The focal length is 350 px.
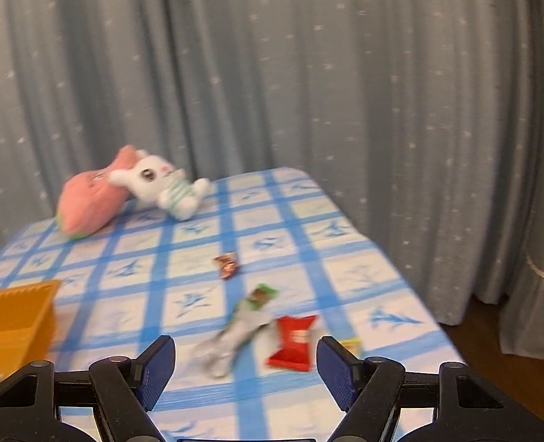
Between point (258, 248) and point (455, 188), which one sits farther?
point (455, 188)

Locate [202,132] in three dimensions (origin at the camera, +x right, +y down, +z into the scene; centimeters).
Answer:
(-17.9, -23.4, 89.8)

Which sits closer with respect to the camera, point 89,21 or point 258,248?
point 258,248

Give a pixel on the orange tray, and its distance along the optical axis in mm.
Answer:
(11,309), 423 mm

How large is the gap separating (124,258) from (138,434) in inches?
23.35

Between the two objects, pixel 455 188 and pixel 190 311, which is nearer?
pixel 190 311

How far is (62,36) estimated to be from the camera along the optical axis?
72.3 cm

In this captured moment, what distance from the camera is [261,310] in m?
0.44

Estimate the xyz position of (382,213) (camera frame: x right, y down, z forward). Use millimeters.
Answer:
(373, -29, 1157)

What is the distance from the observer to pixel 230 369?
1.163 ft

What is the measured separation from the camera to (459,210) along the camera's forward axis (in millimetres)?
1107

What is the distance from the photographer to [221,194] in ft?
2.69

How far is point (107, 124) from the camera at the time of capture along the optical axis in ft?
3.00

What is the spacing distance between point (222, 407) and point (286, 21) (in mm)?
889

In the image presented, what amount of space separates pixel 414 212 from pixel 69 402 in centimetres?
124.5

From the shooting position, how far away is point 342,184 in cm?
103.0

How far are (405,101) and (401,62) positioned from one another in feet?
0.40

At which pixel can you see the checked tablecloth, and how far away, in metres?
(294, 244), 0.570 metres

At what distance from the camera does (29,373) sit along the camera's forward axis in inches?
2.67
